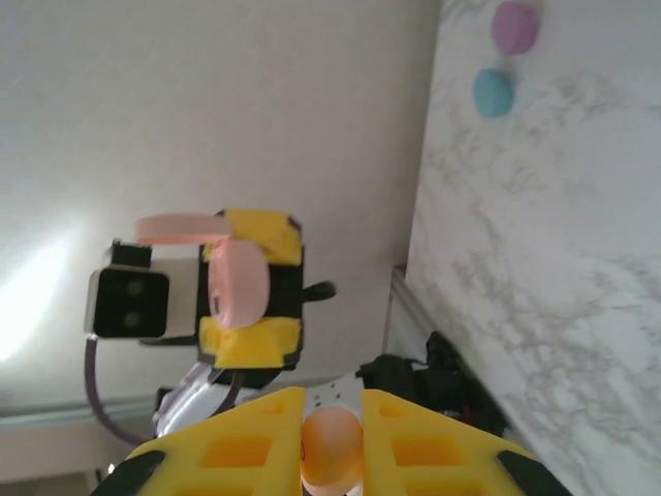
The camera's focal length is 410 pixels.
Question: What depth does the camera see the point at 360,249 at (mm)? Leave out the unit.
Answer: 826

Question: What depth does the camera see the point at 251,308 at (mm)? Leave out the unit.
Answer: 170

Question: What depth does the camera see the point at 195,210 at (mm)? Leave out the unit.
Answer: 717

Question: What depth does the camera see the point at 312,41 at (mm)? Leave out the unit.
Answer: 656

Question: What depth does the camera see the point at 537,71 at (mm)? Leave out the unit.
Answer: 419

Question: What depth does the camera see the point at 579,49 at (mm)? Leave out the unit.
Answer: 366

